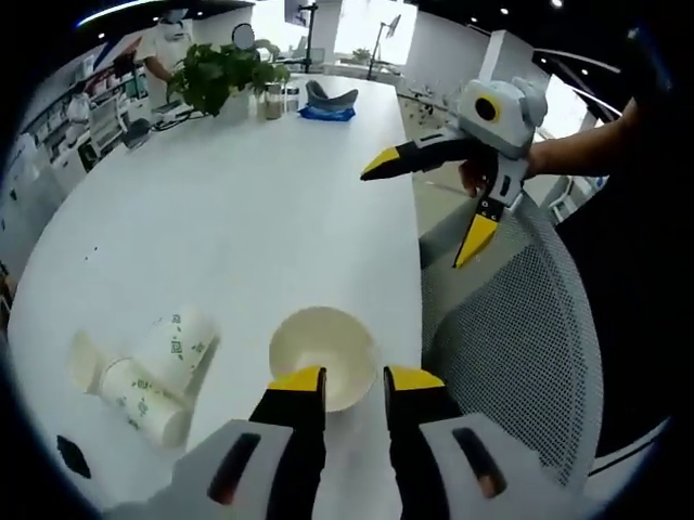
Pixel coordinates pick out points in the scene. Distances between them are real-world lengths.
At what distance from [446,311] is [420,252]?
108 millimetres

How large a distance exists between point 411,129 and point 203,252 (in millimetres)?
3392

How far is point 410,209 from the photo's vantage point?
1.301 feet

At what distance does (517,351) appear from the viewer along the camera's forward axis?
180 mm

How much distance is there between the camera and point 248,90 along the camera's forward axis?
0.526 metres

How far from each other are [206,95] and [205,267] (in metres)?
0.552

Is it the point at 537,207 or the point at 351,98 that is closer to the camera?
the point at 537,207

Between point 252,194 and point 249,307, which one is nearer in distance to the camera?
point 249,307

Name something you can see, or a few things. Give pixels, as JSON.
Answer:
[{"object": "grey mesh chair", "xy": [521, 325]}, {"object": "potted plant", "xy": [222, 70]}]

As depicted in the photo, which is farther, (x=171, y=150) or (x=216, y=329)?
(x=171, y=150)

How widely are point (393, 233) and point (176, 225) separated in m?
0.360

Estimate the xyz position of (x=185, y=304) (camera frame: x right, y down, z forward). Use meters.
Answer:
(-0.208, 0.056, 0.228)

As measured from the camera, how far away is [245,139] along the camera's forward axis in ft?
1.626

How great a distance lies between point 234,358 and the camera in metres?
0.207

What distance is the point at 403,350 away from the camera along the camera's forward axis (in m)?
0.244

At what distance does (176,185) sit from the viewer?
0.357 meters

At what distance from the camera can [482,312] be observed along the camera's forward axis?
241mm

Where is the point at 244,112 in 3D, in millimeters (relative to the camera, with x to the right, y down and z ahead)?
(-357, -490, 583)
